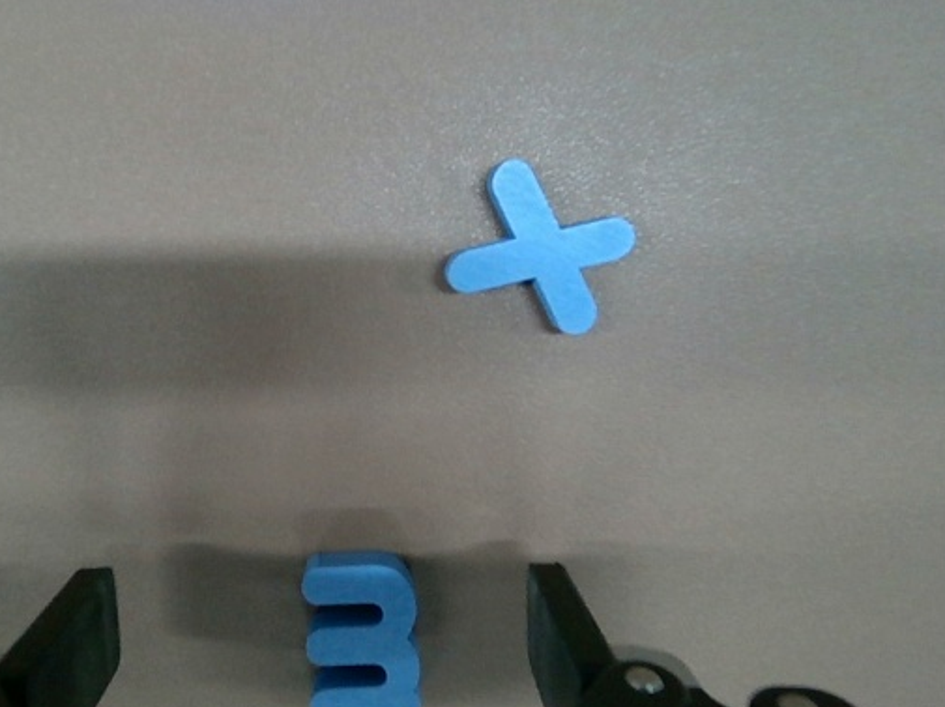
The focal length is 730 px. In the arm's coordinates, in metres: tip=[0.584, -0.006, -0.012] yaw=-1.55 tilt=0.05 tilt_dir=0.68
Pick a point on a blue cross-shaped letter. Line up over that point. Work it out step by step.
Blue cross-shaped letter: pixel (547, 253)
Spot straight below the gripper: (323, 580)
Error right in the image ≈ 0.047 m
Error up in the image ≈ 0.073 m
Image right, in the arm's axes = (cos(yaw), sin(yaw)) = (cos(-1.55), sin(-1.55)) = (0.021, -1.000)
Image up, in the arm's axes = (-sin(yaw), cos(yaw)) = (1.000, 0.021)
Move = error right × image right + error up × image up = 0.047 × (0.021, -1.000) + 0.073 × (1.000, 0.021) = (0.074, -0.045) m
New position = tip + move = (0.584, -0.006) + (0.074, -0.045) = (0.658, -0.051) m
Distance to move = √(0.074² + (-0.045)²) = 0.087 m
Lined up already (within 0.02 m)? 0.087 ≥ 0.02, so no
